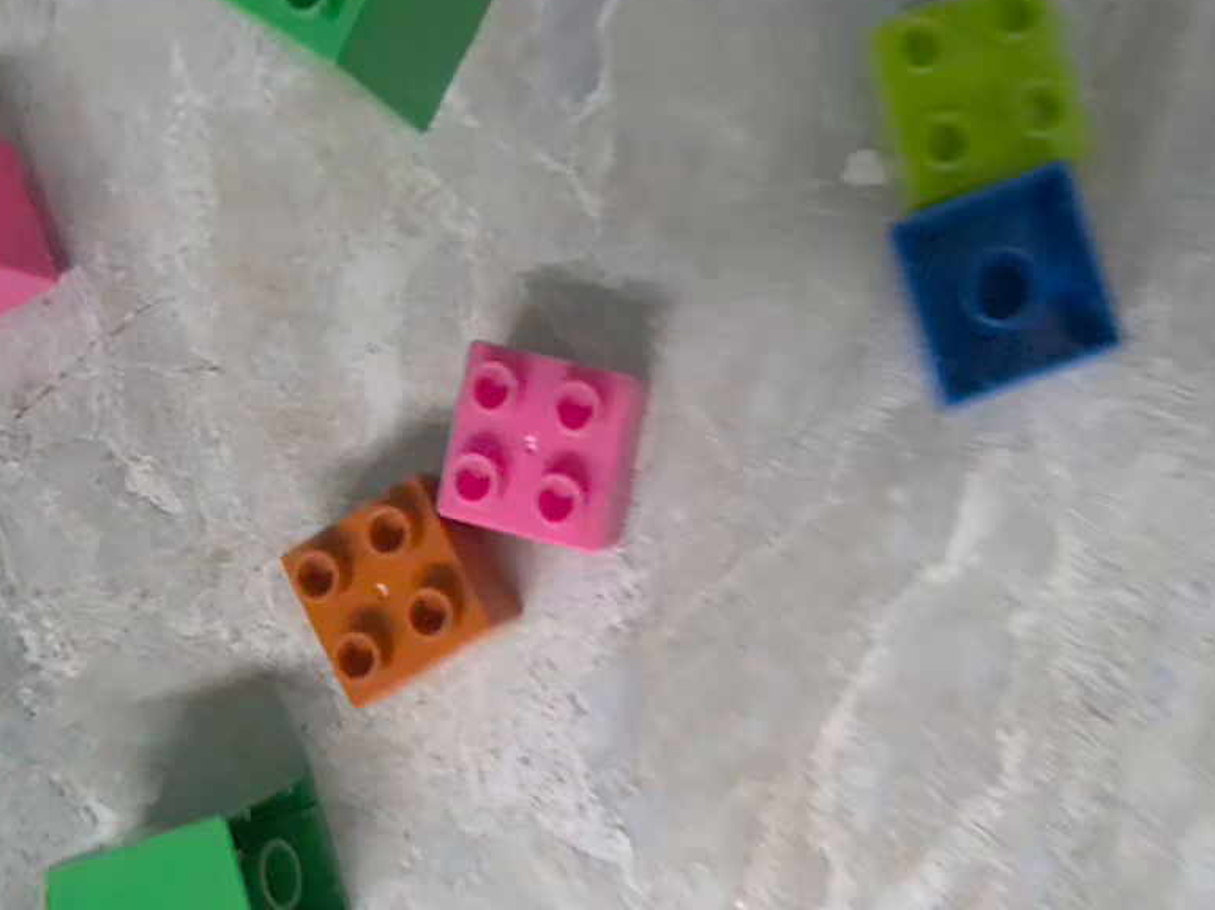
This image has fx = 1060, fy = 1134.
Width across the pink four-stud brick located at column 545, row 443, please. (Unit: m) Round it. 0.03 meters.
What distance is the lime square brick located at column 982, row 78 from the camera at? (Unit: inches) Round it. 7 inches.
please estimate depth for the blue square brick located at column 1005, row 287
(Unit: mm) 189 millimeters.
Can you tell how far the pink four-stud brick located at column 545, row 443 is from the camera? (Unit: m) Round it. 0.20 meters.
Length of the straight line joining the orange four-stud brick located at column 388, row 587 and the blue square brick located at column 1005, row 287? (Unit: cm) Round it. 13 centimeters.
